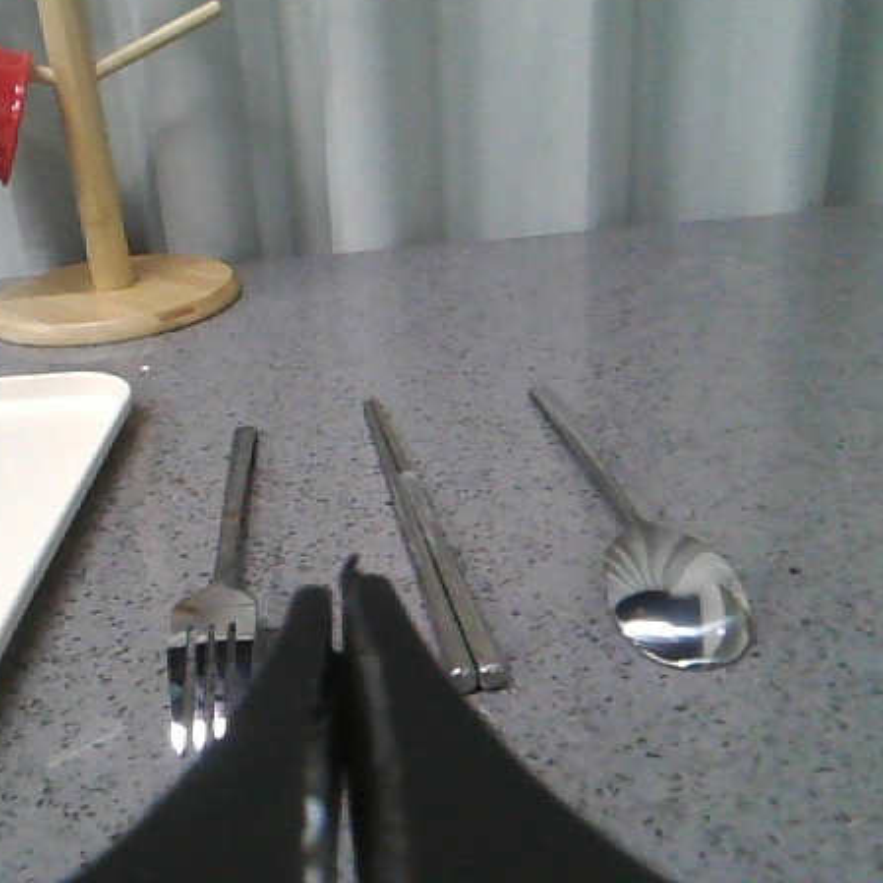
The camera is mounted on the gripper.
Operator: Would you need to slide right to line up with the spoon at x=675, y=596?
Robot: yes
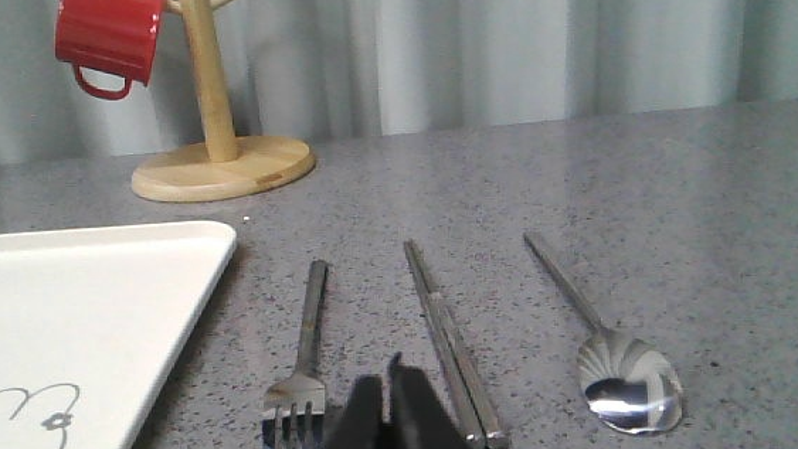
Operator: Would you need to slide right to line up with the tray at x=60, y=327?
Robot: no
